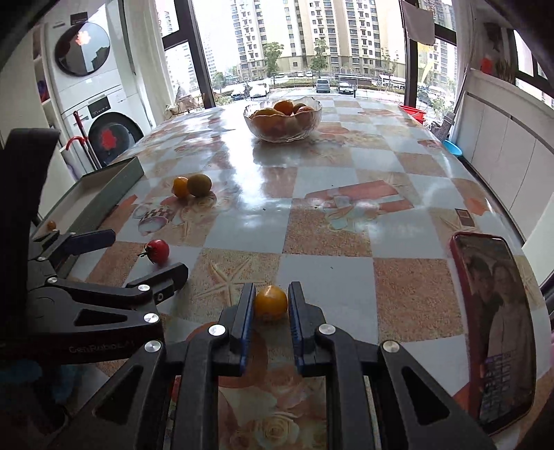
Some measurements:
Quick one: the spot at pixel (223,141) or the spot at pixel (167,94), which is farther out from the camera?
the spot at pixel (167,94)

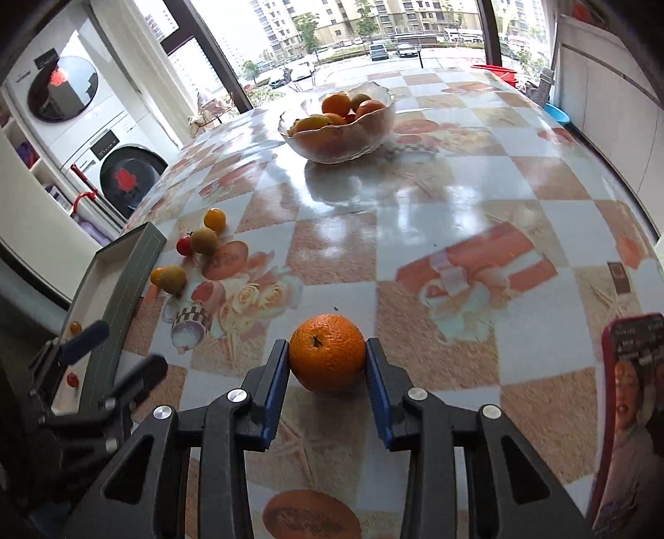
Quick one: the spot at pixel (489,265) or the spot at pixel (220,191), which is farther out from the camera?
the spot at pixel (220,191)

